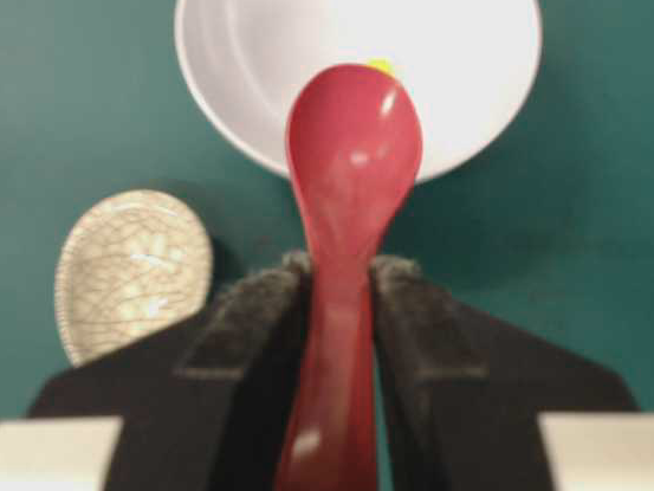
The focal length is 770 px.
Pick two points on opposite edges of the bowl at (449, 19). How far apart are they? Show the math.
True size ≈ 14.8 cm
Edges: (180, 66), (537, 66)
Size in pixels = 537 − 180 = 357 px
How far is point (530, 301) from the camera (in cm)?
35.9
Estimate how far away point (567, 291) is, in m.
0.361
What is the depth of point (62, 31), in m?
0.393
